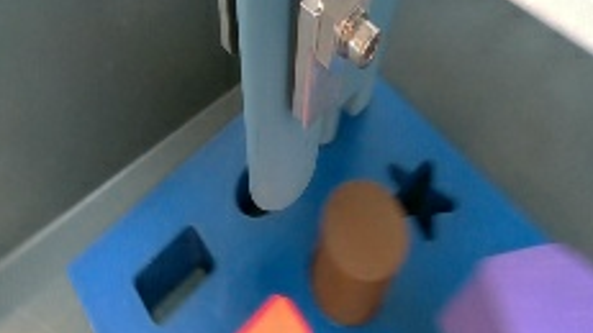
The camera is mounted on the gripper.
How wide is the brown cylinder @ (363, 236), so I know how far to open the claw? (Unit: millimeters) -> approx. 38 millimeters
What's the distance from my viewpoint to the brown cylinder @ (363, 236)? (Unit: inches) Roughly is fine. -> approx. 7 inches
